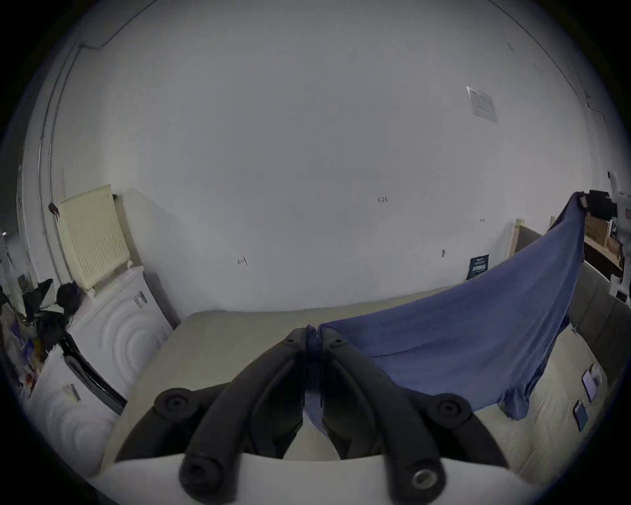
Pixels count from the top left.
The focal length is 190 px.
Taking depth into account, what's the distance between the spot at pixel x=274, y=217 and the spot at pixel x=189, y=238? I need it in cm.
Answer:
I'd say 45.2 centimeters.
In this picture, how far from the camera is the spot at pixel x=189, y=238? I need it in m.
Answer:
Looks like 0.768 meters.
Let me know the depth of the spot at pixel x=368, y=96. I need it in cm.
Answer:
I'd say 53.5 centimeters.
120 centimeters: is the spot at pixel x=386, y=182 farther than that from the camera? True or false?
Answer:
False.
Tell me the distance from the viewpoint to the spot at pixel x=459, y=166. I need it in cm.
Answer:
62.6 centimeters.
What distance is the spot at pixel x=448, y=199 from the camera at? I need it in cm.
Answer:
About 68.8 centimeters from the camera.
